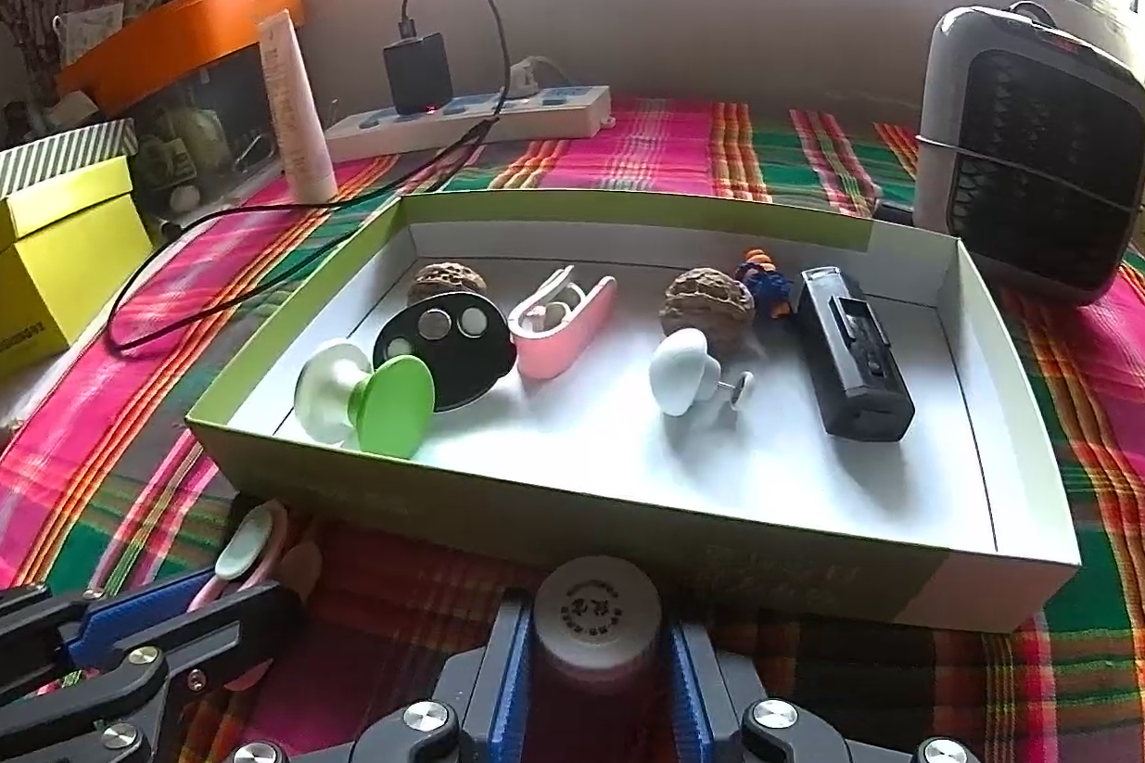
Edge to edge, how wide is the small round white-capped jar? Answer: 2.6 cm or so.
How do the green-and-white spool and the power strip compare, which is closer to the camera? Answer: The green-and-white spool, it seems.
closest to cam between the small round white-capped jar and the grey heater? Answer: I'd say the small round white-capped jar.
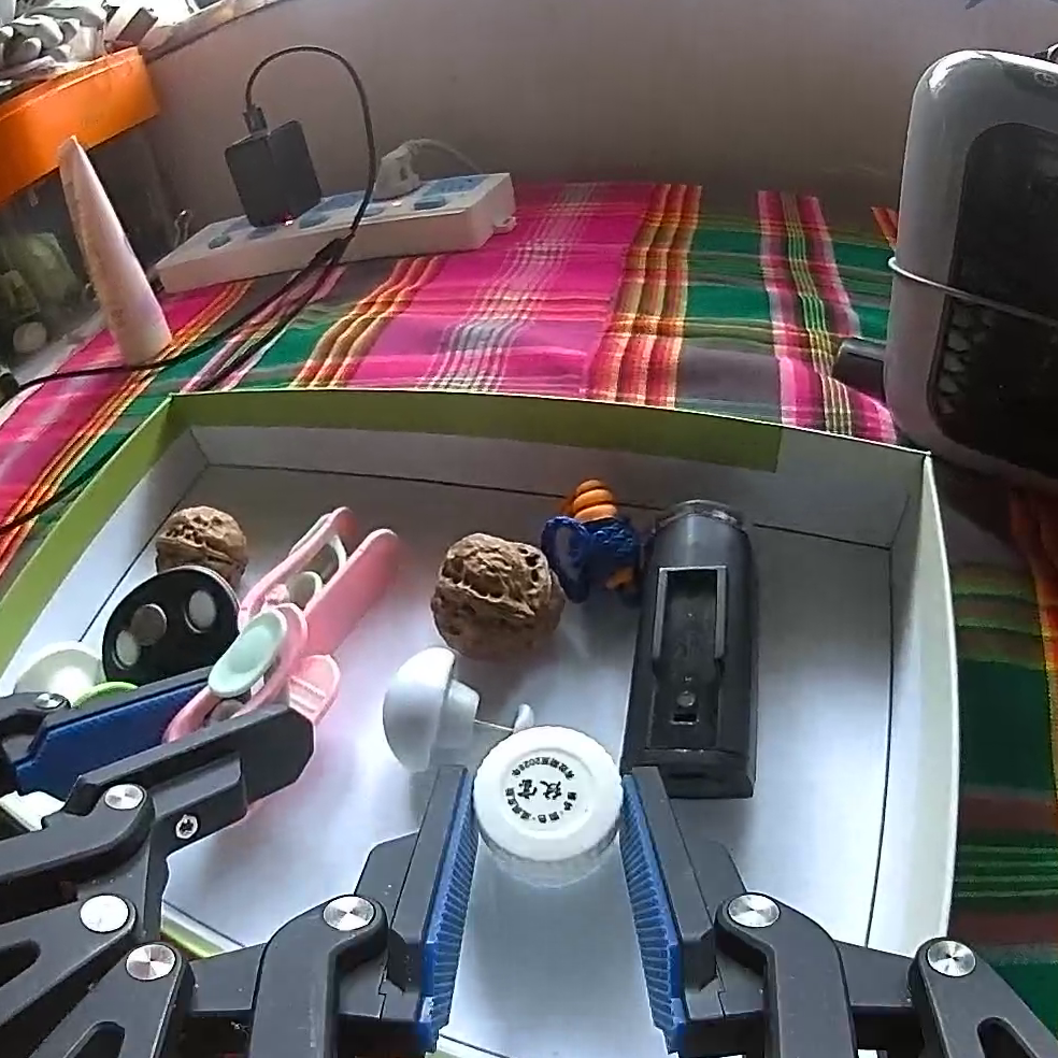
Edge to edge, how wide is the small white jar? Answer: 2.5 cm or so.
